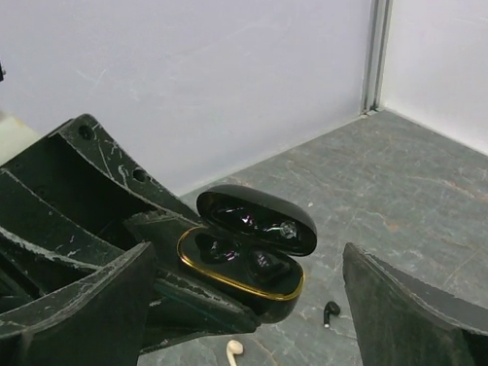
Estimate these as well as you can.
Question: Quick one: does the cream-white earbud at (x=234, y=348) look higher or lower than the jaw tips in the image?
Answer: Lower.

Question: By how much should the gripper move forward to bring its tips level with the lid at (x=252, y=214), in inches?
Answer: 0.7in.

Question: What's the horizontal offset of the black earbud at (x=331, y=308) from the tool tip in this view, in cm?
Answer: Right: 9.5cm.

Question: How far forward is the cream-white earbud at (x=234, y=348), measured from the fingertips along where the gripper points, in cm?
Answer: 6.6cm.

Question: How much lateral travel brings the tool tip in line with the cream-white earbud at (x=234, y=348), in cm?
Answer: Left: 1.8cm.

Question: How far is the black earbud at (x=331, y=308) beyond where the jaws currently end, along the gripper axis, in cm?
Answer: 11.3cm.

